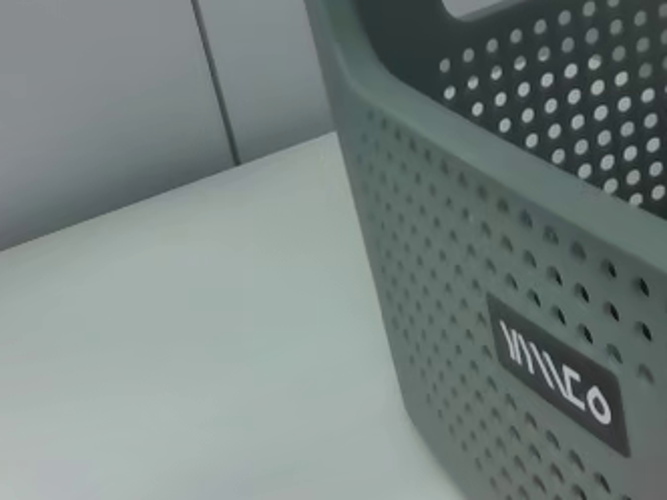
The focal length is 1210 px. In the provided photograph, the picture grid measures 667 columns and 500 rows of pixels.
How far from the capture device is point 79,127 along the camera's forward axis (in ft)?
2.271

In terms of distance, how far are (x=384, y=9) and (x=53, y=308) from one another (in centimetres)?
26.4

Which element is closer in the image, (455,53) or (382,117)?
(382,117)

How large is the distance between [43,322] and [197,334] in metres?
0.091

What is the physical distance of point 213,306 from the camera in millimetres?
568

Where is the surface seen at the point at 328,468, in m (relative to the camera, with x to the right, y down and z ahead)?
(-0.002, 0.080, 0.440)

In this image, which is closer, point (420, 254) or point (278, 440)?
point (420, 254)

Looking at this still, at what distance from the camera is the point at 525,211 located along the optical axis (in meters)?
0.265

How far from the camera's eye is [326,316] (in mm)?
536

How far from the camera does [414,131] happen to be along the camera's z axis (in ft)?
0.969

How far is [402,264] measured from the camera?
0.369m

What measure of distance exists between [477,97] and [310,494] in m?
0.156

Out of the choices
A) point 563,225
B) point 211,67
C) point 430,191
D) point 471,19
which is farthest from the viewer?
point 211,67

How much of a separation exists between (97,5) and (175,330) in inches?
8.46

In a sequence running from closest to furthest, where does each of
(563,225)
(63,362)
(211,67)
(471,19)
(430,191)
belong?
(563,225) < (430,191) < (471,19) < (63,362) < (211,67)

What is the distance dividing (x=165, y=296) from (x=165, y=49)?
174 millimetres

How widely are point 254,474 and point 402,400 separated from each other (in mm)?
62

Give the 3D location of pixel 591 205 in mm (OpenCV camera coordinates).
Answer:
(50, -9, 243)

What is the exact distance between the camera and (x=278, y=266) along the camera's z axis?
1.933ft

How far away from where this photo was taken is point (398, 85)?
1.042ft

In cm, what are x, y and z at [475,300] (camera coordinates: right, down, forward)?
(3.7, 1.3, 31.7)

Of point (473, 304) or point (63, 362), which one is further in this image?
point (63, 362)

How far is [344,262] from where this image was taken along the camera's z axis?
1.899 ft
